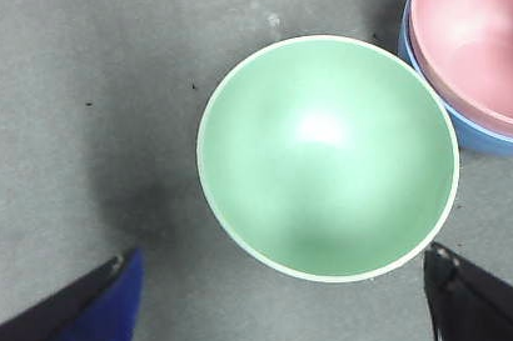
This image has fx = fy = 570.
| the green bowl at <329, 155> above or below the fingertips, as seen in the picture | above |
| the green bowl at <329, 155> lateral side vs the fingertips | right |
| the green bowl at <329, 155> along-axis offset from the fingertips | 25.1cm |
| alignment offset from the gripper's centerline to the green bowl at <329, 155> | 3.1cm to the right, 7.0cm down |
